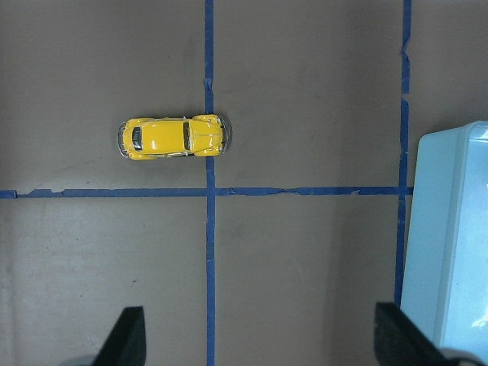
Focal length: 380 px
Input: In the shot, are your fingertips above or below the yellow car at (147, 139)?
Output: Below.
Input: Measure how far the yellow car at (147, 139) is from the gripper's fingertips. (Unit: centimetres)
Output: Roughly 29.3 cm.
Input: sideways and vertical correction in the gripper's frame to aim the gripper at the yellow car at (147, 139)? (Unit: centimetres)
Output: Left by 10.3 cm, up by 7.5 cm.
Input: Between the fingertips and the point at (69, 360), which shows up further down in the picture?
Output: The point at (69, 360).
